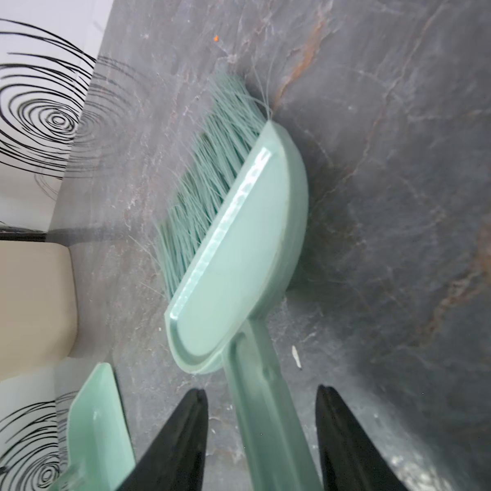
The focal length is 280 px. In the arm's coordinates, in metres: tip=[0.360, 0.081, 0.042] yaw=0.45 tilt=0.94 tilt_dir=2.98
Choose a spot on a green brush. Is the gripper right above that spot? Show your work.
Green brush: pixel (231, 229)
Spot straight below the gripper: (256, 401)
Gap right in the picture ~ -0.043 m
Gap up in the picture ~ 0.058 m
Picture right, in the arm's axes = (cos(yaw), sin(yaw)) = (cos(0.45), sin(0.45)) = (0.900, 0.435)
Picture up, in the arm's axes = (-sin(yaw), cos(yaw)) = (-0.435, 0.900)
Move = gap right * picture right + gap up * picture up = -0.043 * (0.900, 0.435) + 0.058 * (-0.435, 0.900) = (-0.064, 0.033) m
Target = tip + move = (0.360, 0.081) + (-0.064, 0.033) = (0.296, 0.114) m
Distance to move = sqrt((-0.064)**2 + 0.033**2) = 0.072 m
Lined up (within 0.02 m)? 0.072 >= 0.02, so no
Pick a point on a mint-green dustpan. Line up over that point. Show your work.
Mint-green dustpan: pixel (100, 467)
Spot straight below the gripper: (256, 401)
Gap right in the picture ~ -0.300 m
Gap up in the picture ~ -0.195 m
Picture right, in the arm's axes = (cos(yaw), sin(yaw)) = (cos(0.45), sin(0.45)) = (0.900, 0.435)
Picture up, in the arm's axes = (-sin(yaw), cos(yaw)) = (-0.435, 0.900)
Move = gap right * picture right + gap up * picture up = -0.300 * (0.900, 0.435) + (-0.195) * (-0.435, 0.900) = (-0.185, -0.306) m
Target = tip + move = (0.360, 0.081) + (-0.185, -0.306) = (0.175, -0.225) m
Distance to move = sqrt((-0.185)**2 + (-0.306)**2) = 0.358 m
Lined up before moving (within 0.02 m)? 0.358 >= 0.02, so no
